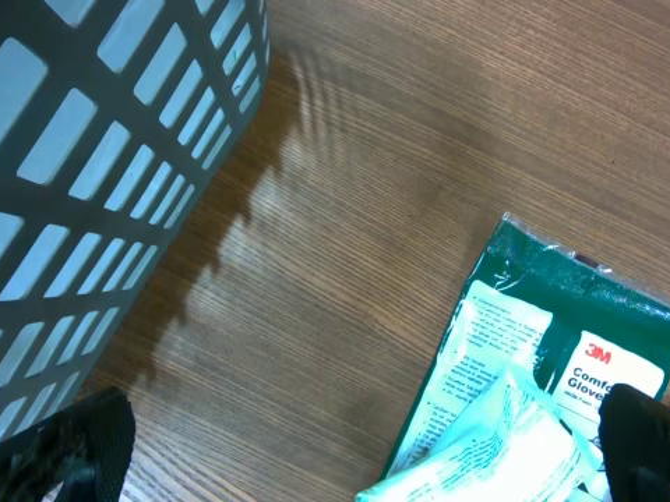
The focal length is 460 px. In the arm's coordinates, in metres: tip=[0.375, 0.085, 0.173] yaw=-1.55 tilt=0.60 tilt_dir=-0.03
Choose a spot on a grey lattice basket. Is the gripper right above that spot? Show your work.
Grey lattice basket: at (91, 96)
Going straight down, the gripper lands at: (357, 349)
Error right in the picture ≈ -0.073 m
Error up in the picture ≈ 0.078 m
Picture right, in the arm's axes = (cos(yaw), sin(yaw)) = (cos(-1.55), sin(-1.55)) = (0.021, -1.000)
Picture up, in the arm's axes = (-sin(yaw), cos(yaw)) = (1.000, 0.021)
Move = error right * picture right + error up * picture up = -0.073 * (0.021, -1.000) + 0.078 * (1.000, 0.021) = (0.076, 0.075) m
Goal = tip + move = (0.375, 0.085) + (0.076, 0.075) = (0.451, 0.160) m
Length of the move = sqrt(0.076^2 + 0.075^2) = 0.107 m
Lined up (within 0.02 m)? 0.107 >= 0.02, so no
